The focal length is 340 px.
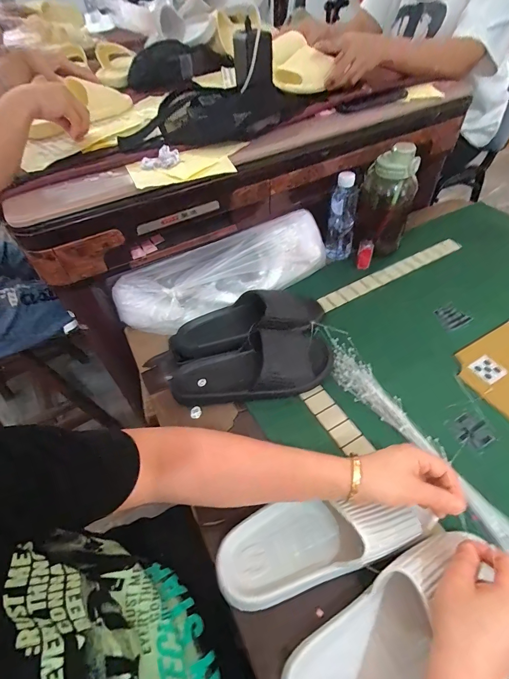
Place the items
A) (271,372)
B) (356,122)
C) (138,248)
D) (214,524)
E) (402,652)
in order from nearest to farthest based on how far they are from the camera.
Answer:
(402,652), (214,524), (271,372), (138,248), (356,122)

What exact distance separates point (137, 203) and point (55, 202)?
0.112 meters

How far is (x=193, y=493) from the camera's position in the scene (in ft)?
1.223

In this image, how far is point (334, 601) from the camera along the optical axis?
37.0 cm

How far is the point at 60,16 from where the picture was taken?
4.140 ft

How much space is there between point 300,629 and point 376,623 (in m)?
0.079

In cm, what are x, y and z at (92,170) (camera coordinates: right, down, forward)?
(-25.3, -26.5, 53.7)

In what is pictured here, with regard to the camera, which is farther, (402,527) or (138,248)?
(138,248)

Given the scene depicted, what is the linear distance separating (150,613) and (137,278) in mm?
485

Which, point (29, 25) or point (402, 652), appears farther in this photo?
point (29, 25)

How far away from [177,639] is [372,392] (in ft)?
1.289

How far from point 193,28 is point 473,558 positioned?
1.478 meters

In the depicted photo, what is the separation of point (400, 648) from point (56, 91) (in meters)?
0.854

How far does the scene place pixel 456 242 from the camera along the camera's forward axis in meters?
0.837

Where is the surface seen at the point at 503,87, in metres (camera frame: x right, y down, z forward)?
(0.764, -0.772, 1.050)

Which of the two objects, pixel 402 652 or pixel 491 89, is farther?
pixel 491 89

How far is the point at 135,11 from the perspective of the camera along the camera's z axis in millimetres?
1403

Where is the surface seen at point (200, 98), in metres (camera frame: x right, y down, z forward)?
(-0.103, -0.460, 0.652)

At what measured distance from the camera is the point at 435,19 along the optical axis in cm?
96.1

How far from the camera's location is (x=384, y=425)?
0.506 meters

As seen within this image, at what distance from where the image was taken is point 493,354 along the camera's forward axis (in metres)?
0.597

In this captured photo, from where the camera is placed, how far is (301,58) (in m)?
0.831

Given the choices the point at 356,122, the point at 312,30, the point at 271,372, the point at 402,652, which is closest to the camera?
the point at 402,652
